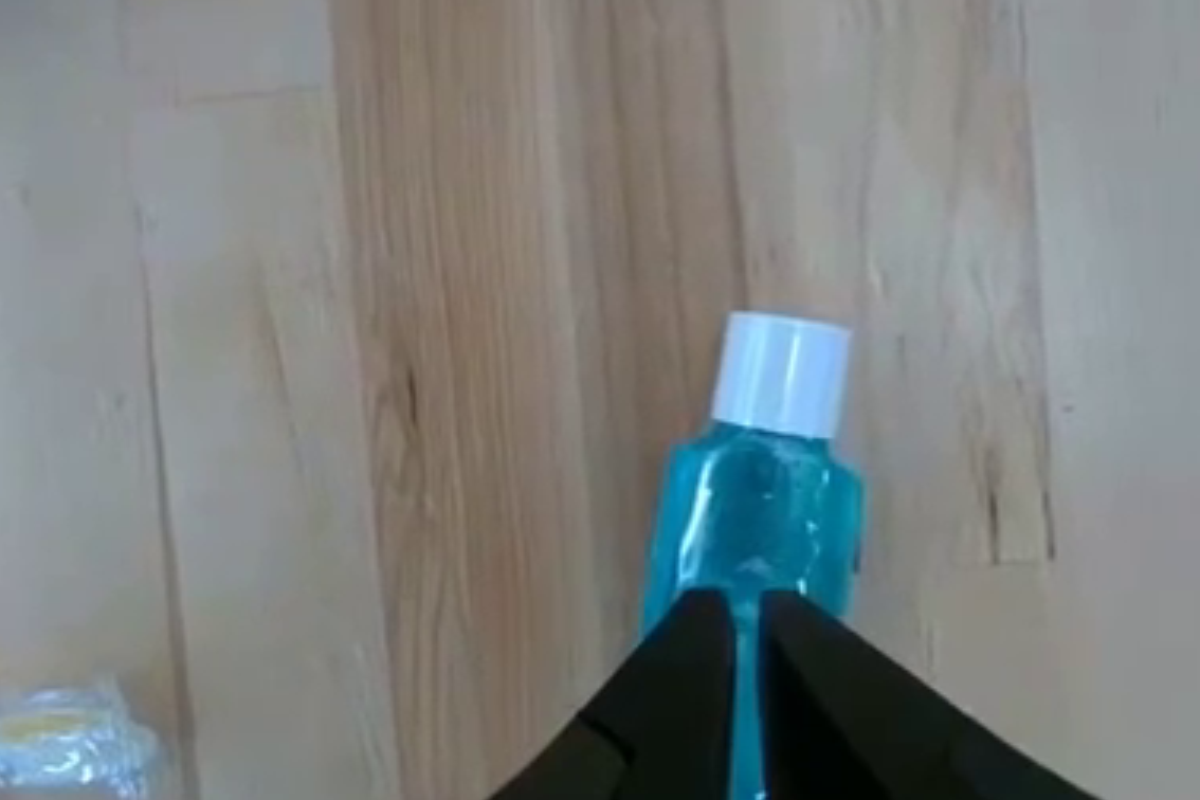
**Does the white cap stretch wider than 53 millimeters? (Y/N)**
N

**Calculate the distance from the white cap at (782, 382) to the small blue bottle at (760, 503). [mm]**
I'd say 21 millimeters.

